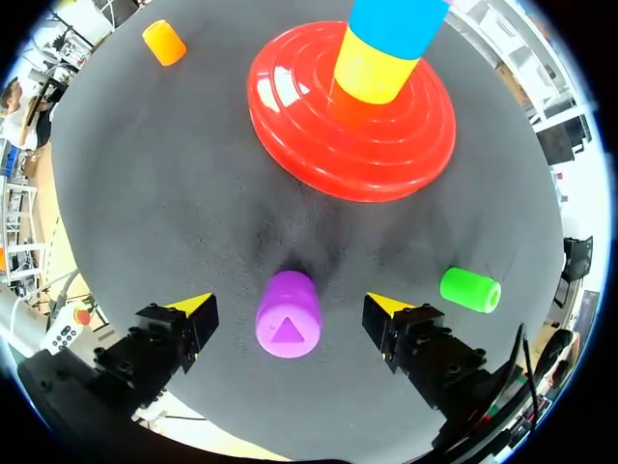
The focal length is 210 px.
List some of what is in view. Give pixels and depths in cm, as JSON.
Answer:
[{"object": "purple cylinder", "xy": [287, 313], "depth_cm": 8.2}]

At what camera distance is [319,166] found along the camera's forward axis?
113mm

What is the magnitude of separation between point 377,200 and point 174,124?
0.568 ft

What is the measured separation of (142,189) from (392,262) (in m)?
0.208

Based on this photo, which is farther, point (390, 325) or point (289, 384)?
point (289, 384)

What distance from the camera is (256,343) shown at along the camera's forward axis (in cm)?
13.5

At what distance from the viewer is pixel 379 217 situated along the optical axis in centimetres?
13.5

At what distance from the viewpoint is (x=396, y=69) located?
76mm

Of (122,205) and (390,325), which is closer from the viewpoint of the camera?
(390,325)

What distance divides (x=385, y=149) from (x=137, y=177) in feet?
0.643

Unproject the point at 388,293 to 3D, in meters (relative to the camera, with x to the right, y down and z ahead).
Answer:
(0.068, 0.050, 0.135)

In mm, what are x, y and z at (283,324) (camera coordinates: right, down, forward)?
(-6, 43, 82)

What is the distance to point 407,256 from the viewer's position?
135 mm

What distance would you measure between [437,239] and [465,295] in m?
0.052

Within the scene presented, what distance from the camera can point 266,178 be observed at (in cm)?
13.5

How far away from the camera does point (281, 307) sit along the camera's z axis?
0.083 metres

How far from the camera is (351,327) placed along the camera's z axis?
135 mm
